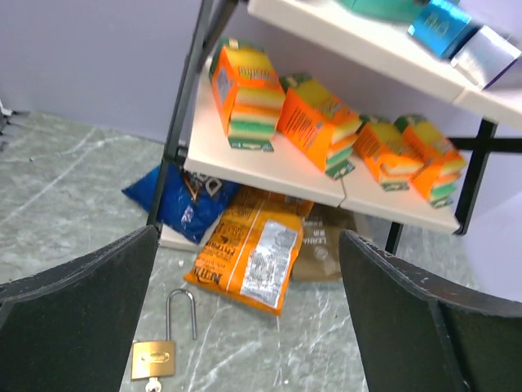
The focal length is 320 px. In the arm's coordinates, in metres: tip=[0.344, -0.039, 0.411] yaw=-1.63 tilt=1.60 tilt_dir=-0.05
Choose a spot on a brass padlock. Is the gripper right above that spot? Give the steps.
Brass padlock: pixel (152, 357)
Where the gripper would land: (139, 389)
Error right in the picture ≈ 0.007 m
Error up in the picture ≈ 0.038 m
Picture right, in the arm's axes = (cos(yaw), sin(yaw)) = (cos(-1.63), sin(-1.63)) = (-0.059, -0.998)
Picture up, in the arm's axes = (-sin(yaw), cos(yaw)) = (0.998, -0.059)
Move = error right * picture right + error up * picture up = 0.007 * (-0.059, -0.998) + 0.038 * (0.998, -0.059) = (0.038, -0.009) m
Target = tip + move = (0.344, -0.039) + (0.038, -0.009) = (0.382, -0.048) m
Distance to move = sqrt(0.038^2 + (-0.009)^2) = 0.039 m
Lined up (within 0.02 m)? 0.039 >= 0.02, so no
